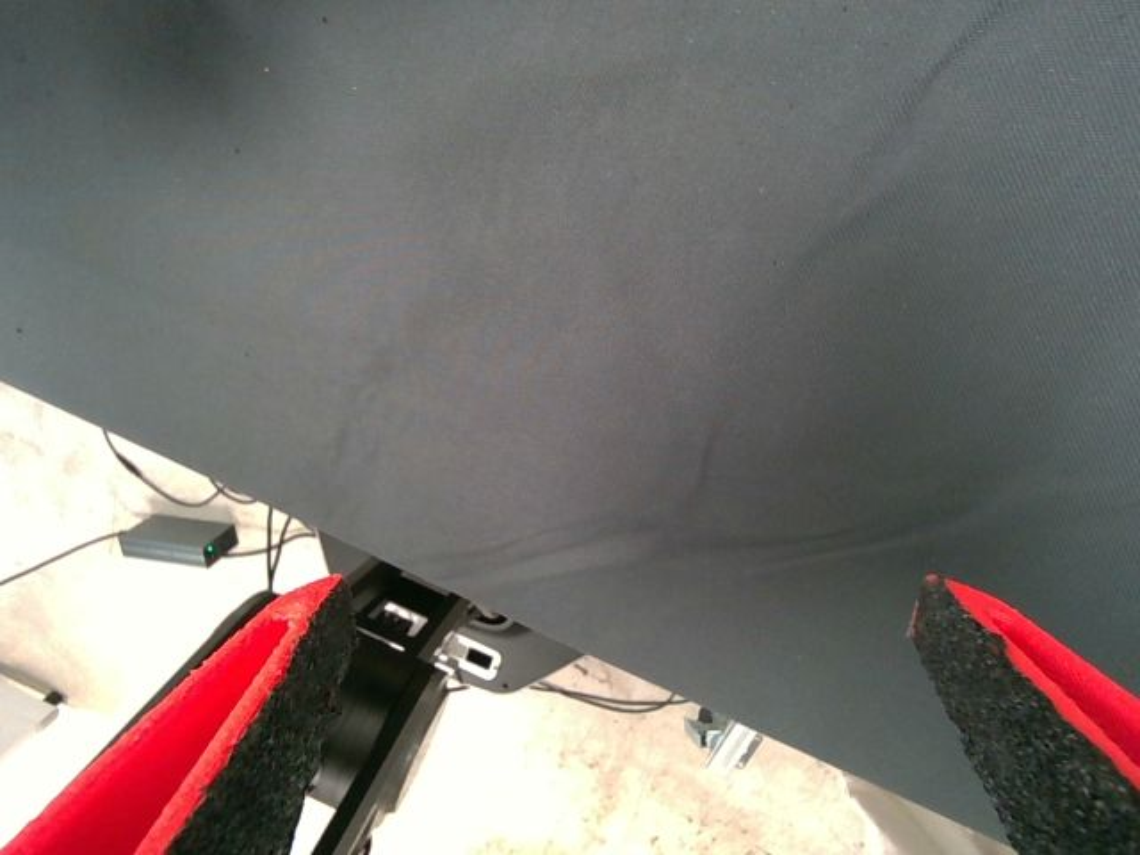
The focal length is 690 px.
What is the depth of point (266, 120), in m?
0.205
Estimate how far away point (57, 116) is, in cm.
22.0
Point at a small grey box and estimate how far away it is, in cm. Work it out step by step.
Pixel: (161, 538)
Edge pixels: (120, 534), (233, 546)
Size in the image = √((233 − 120)² + (546 − 534)²) = 114 px
Physical size ≈ 23.1 cm
Distance from the camera = focal length × physical size ÷ size in the image = 690 × 23.1 ÷ 114 = 139.8 cm
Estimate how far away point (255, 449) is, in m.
0.253
